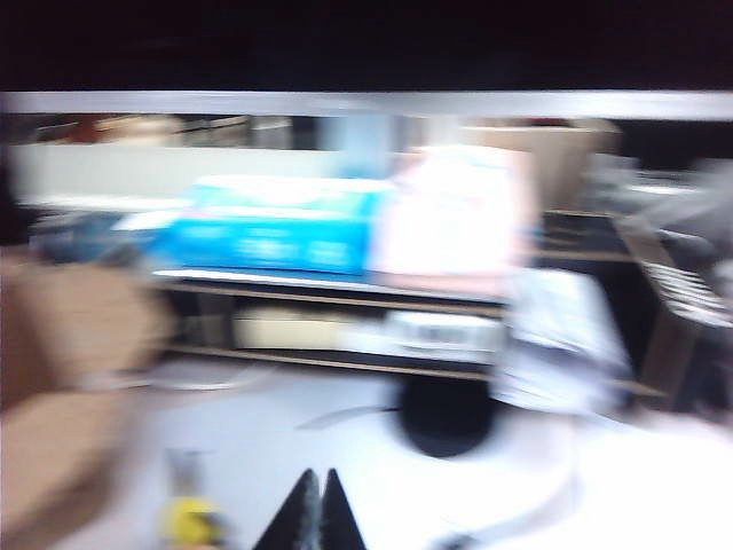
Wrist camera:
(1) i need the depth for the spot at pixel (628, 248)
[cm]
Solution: 48.8 cm
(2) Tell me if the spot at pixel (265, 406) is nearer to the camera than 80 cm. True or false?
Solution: true
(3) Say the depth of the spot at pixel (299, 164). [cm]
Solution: 64.1 cm
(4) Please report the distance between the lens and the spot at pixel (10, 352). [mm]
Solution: 338 mm
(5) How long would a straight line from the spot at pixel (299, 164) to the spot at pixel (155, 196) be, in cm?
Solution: 21.1 cm
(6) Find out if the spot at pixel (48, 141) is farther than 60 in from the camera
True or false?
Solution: false
